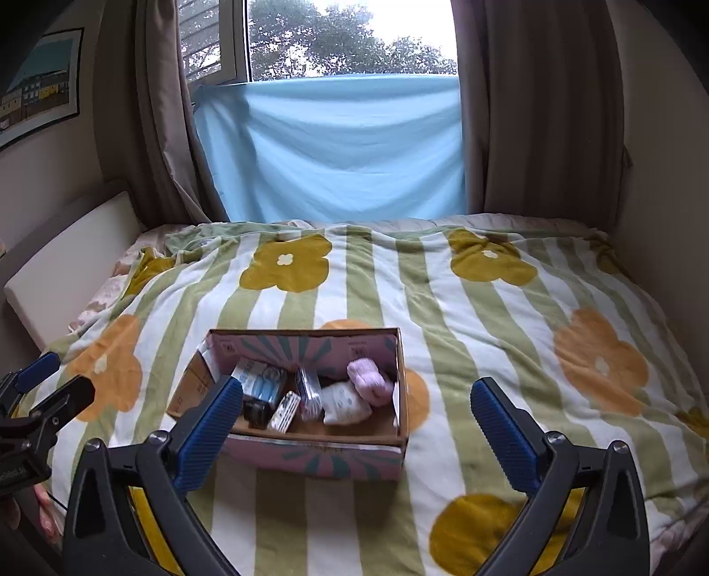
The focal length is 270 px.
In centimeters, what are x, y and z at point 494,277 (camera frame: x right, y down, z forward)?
(33.8, -6.2, 59.7)

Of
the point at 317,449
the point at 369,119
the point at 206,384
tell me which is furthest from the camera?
the point at 369,119

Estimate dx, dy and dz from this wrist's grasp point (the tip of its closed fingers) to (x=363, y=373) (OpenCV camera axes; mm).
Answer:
(11, 58, 226)

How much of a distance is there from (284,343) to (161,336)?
0.32 meters

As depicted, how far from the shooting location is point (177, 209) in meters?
0.93

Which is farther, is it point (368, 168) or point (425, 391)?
point (368, 168)

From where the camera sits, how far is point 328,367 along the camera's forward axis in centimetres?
41.6

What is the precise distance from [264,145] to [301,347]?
3.062 ft

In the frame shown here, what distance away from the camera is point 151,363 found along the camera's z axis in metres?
0.44

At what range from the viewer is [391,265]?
697 millimetres

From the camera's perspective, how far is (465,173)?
0.90 meters

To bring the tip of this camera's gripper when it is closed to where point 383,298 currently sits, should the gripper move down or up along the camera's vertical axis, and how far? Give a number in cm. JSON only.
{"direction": "up", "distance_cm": 4.6}

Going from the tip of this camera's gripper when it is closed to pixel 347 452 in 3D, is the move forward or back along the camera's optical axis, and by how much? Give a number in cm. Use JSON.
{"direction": "forward", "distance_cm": 13.2}

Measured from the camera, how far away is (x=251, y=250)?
0.79m

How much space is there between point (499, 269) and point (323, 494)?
2.034 ft

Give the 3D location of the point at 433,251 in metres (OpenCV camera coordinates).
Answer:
(0.215, -0.140, 0.713)

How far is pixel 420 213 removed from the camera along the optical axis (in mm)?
1096

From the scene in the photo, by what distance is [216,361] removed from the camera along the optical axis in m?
0.41

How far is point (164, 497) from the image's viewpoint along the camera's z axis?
41 mm

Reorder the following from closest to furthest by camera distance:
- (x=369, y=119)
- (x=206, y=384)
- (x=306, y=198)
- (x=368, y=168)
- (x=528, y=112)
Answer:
(x=206, y=384) → (x=528, y=112) → (x=369, y=119) → (x=368, y=168) → (x=306, y=198)

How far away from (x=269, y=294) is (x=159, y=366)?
11.86 inches

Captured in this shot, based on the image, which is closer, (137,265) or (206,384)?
(206,384)

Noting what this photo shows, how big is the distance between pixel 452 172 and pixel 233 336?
100.3 centimetres

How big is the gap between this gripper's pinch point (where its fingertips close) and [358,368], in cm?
23.8

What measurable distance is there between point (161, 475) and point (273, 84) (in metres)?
1.18

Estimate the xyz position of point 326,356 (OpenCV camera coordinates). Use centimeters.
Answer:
(-4.2, 8.0, 40.3)

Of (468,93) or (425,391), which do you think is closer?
(425,391)
